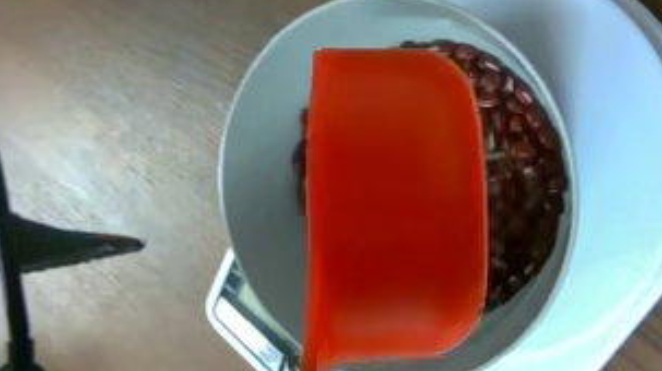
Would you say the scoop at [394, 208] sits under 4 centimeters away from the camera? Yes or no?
No
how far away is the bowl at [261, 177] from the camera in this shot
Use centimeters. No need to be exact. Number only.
25
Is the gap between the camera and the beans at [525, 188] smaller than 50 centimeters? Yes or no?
Yes
